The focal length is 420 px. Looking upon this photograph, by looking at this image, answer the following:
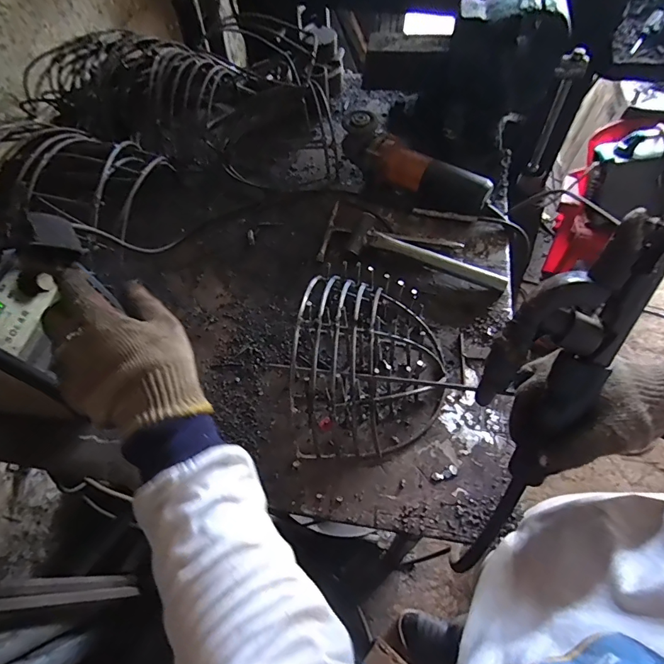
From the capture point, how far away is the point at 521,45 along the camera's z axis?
678 millimetres

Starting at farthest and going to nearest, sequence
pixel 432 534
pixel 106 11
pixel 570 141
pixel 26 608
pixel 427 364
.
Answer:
pixel 570 141
pixel 106 11
pixel 26 608
pixel 427 364
pixel 432 534

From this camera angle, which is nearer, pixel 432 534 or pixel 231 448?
pixel 231 448

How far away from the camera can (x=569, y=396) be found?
323mm

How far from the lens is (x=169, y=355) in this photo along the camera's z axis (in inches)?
13.24

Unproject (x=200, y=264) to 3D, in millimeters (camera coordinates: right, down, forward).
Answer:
(-207, -106, 666)

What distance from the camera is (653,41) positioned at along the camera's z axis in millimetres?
1116

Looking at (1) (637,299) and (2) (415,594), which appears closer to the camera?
(1) (637,299)

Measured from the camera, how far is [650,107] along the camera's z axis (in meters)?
1.465

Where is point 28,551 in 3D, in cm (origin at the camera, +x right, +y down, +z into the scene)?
(-73.4, 53.1, 102.6)

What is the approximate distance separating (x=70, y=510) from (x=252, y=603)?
1.124m

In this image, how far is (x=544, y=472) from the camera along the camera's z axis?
337 millimetres

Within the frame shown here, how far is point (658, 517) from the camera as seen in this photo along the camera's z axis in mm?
312

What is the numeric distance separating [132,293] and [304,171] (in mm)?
503

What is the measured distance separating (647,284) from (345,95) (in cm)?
79.5

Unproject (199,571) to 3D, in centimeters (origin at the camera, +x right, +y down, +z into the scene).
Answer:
(-8.6, 15.6, 27.5)

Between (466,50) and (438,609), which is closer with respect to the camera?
(466,50)

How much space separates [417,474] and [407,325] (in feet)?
0.678

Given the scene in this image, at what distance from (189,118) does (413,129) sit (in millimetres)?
423

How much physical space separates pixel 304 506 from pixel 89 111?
0.726m

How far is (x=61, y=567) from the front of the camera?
112.3 cm

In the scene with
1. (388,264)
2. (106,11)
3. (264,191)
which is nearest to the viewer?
(388,264)

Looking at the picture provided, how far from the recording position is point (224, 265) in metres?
0.667
